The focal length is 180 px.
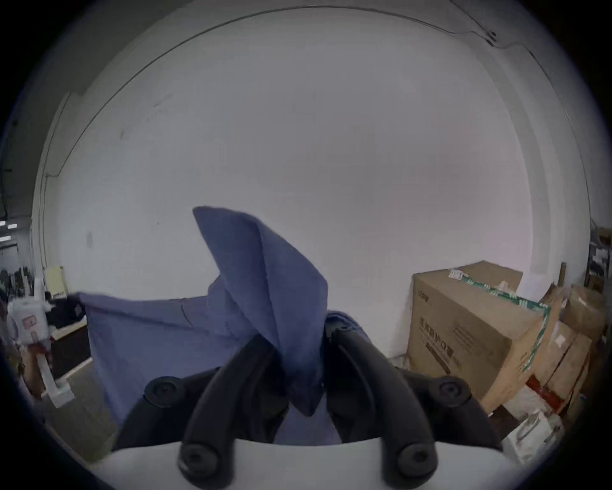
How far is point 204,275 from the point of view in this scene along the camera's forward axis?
0.830 meters

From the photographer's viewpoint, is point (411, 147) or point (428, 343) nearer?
point (428, 343)

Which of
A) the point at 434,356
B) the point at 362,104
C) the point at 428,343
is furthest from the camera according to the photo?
the point at 362,104

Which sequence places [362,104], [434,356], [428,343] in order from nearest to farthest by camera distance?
[434,356] < [428,343] < [362,104]

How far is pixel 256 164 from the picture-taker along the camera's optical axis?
755mm

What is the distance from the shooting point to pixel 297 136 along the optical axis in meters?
0.730

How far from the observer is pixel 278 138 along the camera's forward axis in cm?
73.5

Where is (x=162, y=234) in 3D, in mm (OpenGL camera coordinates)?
(-814, 59, -818)

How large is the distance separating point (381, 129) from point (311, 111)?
0.340 meters

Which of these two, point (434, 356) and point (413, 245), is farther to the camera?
point (413, 245)

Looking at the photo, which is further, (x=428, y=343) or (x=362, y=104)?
(x=362, y=104)

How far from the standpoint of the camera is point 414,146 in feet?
2.298

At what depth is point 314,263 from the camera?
31.30 inches

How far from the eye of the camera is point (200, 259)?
0.821 m

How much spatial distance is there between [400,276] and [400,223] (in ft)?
0.825

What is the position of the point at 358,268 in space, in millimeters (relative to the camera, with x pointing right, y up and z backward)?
(236, -102, -789)

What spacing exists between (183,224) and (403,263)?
111.9 cm

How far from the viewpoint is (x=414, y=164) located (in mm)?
713

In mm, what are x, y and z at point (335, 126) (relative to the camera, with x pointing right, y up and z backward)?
(138, 550, -714)

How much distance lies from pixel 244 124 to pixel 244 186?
32.6cm

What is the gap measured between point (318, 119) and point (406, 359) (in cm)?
132.8

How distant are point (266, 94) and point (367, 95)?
0.512 metres

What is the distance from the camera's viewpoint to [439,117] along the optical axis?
0.658 m
